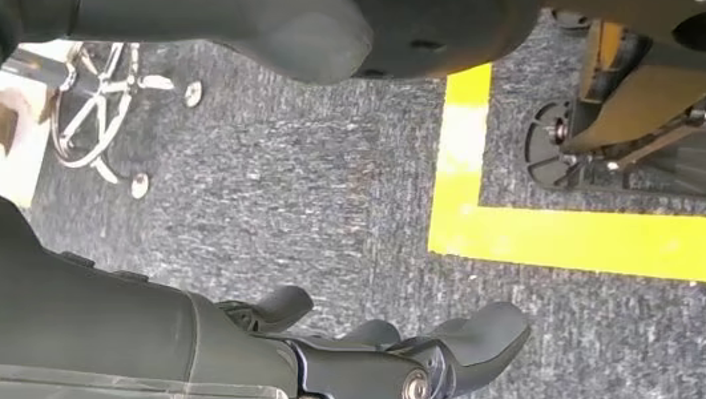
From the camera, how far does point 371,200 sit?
80.6cm

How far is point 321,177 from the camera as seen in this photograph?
2.849 feet

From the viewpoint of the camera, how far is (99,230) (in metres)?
1.210

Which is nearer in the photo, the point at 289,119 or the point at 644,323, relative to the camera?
the point at 644,323

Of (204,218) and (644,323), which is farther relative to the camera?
(204,218)

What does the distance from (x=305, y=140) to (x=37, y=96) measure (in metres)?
0.701

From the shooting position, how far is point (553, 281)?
2.090ft

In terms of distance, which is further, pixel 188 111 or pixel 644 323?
pixel 188 111

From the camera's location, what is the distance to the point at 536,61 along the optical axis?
2.266 ft

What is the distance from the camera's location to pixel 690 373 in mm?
540

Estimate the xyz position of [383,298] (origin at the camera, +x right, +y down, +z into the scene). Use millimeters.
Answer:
(39, 126, 769)

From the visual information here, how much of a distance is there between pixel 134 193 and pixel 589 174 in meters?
0.854

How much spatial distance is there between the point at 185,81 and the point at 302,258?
0.461 metres

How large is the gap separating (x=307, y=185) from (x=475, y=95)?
285mm

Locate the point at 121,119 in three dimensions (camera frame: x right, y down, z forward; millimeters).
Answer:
(-443, -155, 1144)

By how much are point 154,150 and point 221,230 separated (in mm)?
267

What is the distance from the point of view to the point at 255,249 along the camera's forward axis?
3.030 feet

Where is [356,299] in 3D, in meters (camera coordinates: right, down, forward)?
(0.006, 0.132, 0.794)

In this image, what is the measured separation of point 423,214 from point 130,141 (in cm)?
70.6

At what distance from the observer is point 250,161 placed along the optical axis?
3.157ft

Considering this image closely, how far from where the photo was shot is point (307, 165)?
88.7cm
